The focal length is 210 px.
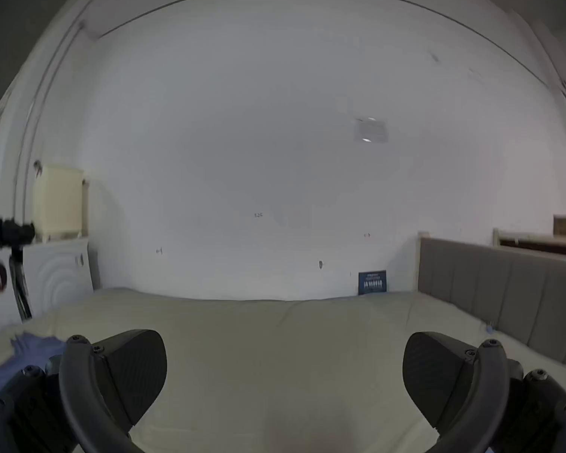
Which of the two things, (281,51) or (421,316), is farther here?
(281,51)

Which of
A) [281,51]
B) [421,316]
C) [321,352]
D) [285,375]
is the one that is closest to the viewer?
[285,375]

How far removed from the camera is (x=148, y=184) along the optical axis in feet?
3.79

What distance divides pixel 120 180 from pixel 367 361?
1.67 meters

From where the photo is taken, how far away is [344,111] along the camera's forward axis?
3.687ft

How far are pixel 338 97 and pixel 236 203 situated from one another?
34.78 inches

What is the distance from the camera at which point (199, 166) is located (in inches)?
45.11

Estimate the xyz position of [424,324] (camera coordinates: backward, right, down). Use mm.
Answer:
(-641, 539, 374)

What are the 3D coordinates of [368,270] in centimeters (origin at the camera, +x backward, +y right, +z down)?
(-114.7, 49.4, 25.5)

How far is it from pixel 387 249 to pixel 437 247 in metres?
0.31

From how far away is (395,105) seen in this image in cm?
111.4

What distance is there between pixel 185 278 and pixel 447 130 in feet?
6.55

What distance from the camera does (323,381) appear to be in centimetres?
45.0

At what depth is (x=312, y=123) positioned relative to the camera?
3.707 ft

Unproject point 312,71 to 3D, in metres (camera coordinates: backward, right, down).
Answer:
(-1.116, 0.183, -0.983)

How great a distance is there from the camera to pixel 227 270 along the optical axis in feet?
3.81

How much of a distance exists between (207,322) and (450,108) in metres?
2.05

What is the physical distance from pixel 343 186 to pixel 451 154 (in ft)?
2.85

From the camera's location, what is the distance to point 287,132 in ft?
3.72

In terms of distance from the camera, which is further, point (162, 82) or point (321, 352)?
point (162, 82)

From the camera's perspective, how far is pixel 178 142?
1143mm

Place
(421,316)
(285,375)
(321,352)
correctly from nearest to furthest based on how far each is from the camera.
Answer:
(285,375) → (321,352) → (421,316)
